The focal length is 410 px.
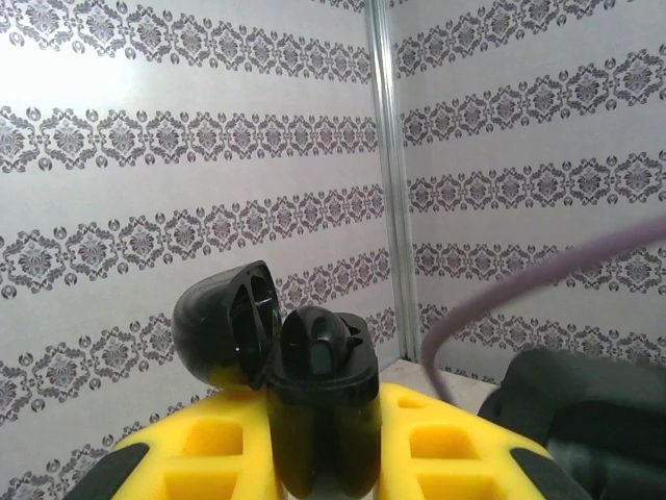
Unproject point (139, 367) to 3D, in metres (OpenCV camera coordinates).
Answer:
(-0.248, 0.151, 0.542)

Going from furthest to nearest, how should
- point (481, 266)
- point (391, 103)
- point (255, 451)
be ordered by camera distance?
1. point (391, 103)
2. point (481, 266)
3. point (255, 451)

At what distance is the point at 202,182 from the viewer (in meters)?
0.596

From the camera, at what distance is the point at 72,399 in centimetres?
48.8

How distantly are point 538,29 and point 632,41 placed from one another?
0.422 feet

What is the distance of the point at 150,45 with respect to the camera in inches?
21.22

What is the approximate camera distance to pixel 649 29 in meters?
0.530

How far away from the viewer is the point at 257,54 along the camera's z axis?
65.0cm

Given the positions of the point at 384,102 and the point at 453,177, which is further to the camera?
the point at 384,102

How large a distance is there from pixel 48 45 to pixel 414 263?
2.320ft

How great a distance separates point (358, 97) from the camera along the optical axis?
2.652 ft

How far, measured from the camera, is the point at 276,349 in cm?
7.7

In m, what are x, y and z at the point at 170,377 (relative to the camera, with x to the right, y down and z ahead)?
(-0.218, 0.173, 0.570)

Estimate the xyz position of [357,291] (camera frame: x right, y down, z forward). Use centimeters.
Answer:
(6.3, 7.6, 82.5)

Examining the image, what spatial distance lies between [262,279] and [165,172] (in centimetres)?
51.8

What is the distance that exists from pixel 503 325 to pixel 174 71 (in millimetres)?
694

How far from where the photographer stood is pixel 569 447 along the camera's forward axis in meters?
0.118

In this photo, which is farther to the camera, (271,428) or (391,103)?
(391,103)

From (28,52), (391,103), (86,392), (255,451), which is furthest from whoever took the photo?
(391,103)

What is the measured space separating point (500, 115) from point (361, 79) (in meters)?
0.279

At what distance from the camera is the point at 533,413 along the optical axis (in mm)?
128

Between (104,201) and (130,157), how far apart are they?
6.6 cm

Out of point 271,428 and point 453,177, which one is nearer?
point 271,428
